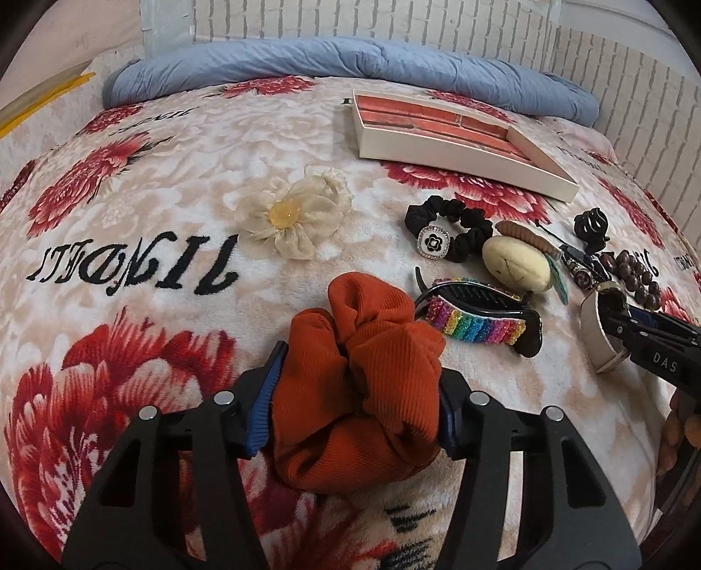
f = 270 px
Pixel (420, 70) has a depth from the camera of 646 mm.
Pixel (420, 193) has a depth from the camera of 236 mm.
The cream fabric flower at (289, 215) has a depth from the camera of 164 mm.
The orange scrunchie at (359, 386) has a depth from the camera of 82 mm.
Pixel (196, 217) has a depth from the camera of 185 mm.
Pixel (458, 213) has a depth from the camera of 200 mm.
